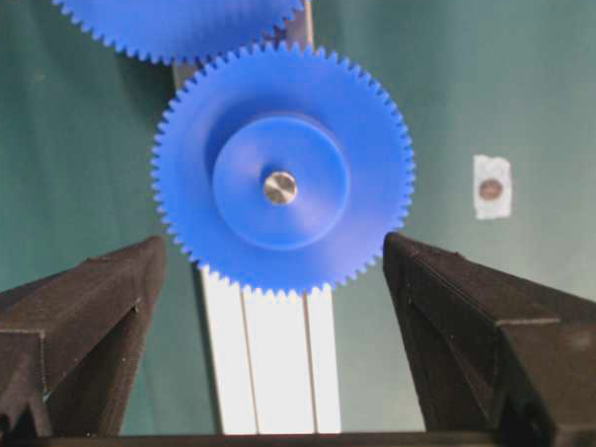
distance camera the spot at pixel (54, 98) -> 305 millimeters.
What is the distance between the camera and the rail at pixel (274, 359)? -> Roughly 326 millimeters.
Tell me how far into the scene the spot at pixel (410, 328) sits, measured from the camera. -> Looks like 141 millimeters.
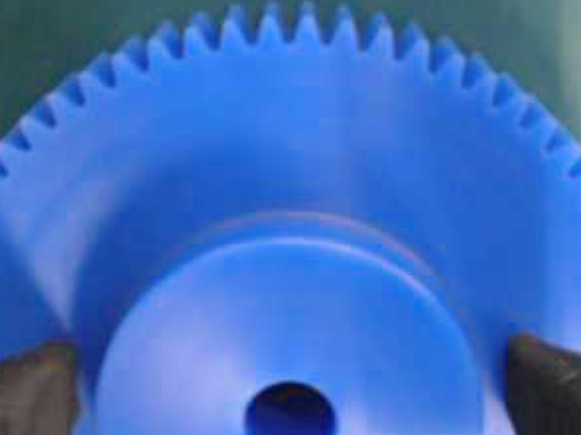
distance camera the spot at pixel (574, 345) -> 169 millimeters.
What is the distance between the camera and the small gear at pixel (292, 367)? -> Roughly 161 millimeters.
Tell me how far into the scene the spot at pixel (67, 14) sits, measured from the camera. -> Looks like 177 millimeters.
